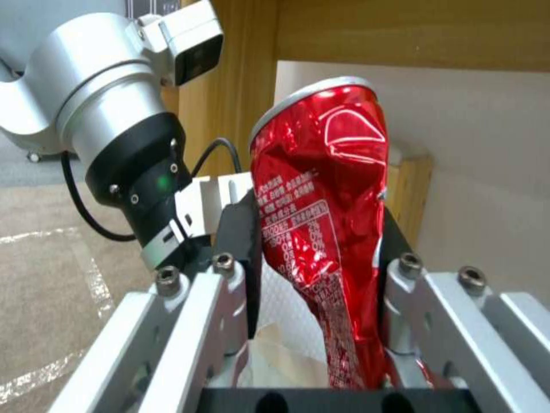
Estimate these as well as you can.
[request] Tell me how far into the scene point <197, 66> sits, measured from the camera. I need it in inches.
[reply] 9.0 in
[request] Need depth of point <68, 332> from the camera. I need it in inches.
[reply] 26.8 in
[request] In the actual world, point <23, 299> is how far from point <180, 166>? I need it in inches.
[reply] 34.2 in
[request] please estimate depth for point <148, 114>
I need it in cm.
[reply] 17.7 cm
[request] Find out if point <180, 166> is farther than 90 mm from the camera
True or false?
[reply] True
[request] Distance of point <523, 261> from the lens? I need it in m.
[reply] 0.695 m
